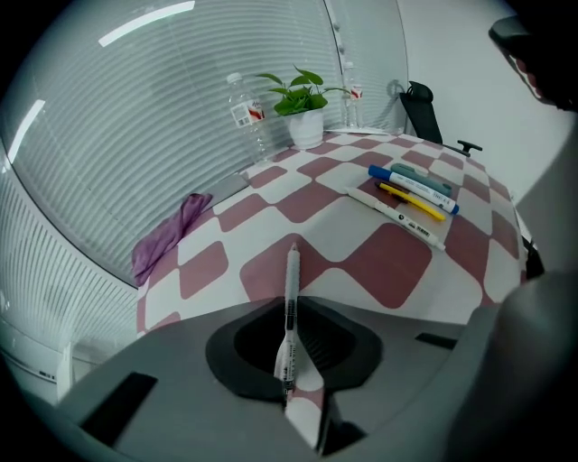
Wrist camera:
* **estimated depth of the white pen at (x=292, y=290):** 12 cm
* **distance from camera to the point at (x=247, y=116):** 24 cm
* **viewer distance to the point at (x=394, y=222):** 14 cm
